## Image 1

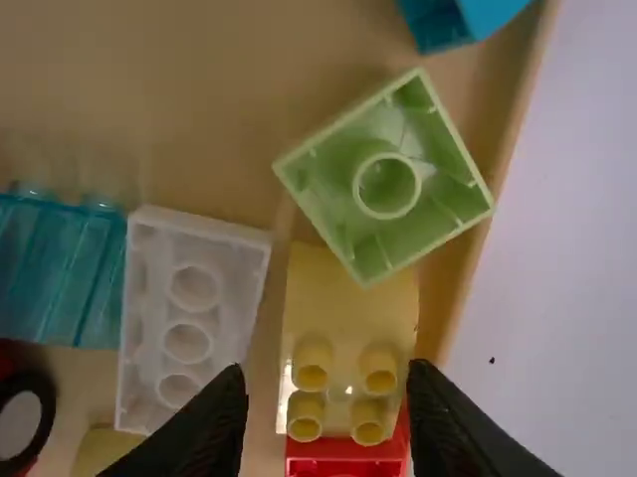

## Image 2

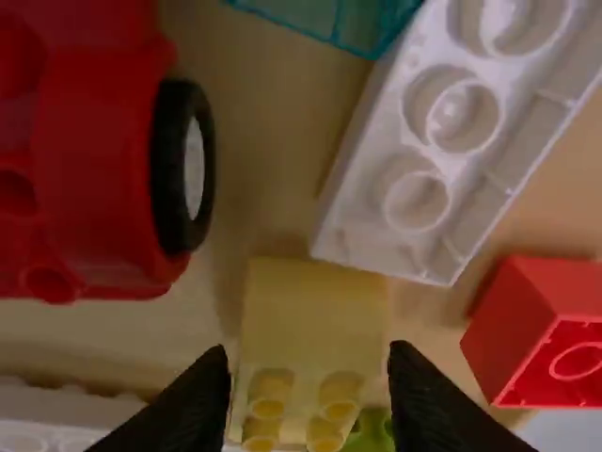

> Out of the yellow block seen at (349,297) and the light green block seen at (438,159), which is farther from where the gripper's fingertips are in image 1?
light green block
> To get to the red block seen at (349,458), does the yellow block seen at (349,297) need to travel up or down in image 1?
down
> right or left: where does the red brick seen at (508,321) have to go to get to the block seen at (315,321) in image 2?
left
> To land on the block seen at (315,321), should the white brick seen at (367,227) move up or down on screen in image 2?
down
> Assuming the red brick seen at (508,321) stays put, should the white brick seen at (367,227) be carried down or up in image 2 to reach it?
down
